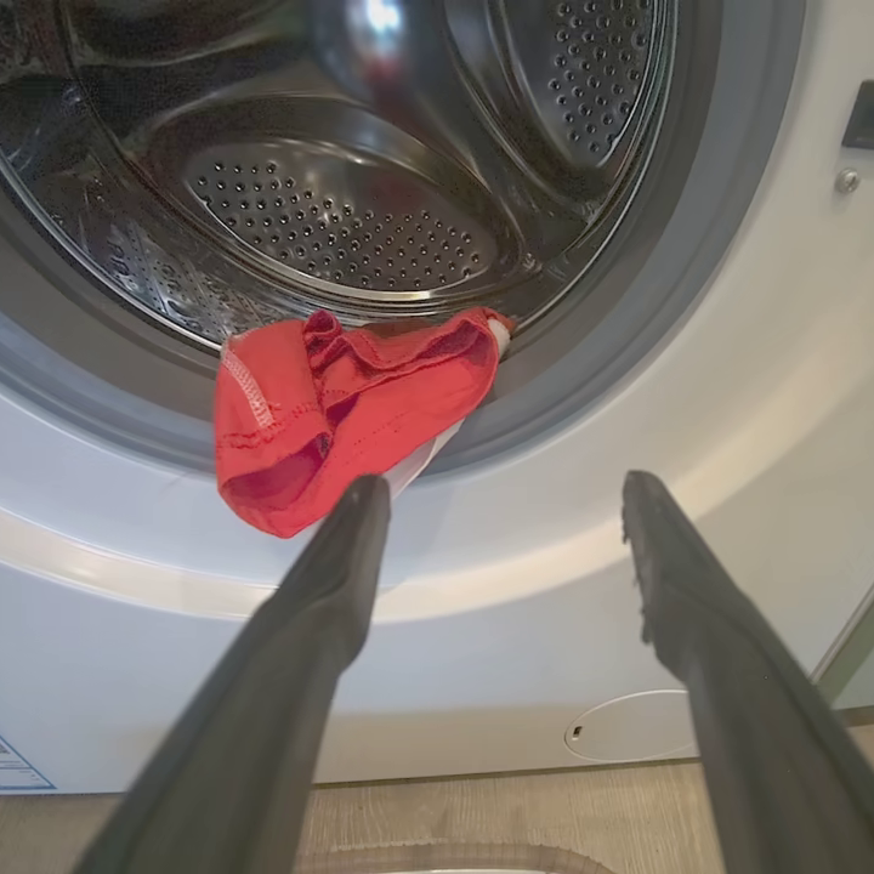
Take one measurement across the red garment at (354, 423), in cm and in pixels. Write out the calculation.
Physical size ≈ 9.6 cm
Edge pixels: (215, 426), (463, 421)
Apparent size = √((463 - 215)² + (426 - 421)²) = 248 px
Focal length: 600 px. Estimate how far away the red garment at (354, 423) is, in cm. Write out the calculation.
Depth = focal length × physical size / apparent size = 600 × 9.6 / 248 = 23.2 cm
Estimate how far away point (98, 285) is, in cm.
27.6
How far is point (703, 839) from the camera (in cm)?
44.9
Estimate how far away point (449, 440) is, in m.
0.276
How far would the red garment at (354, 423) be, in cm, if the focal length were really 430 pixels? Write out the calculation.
Depth = focal length × physical size / apparent size = 430 × 9.6 / 248 = 16.6 cm
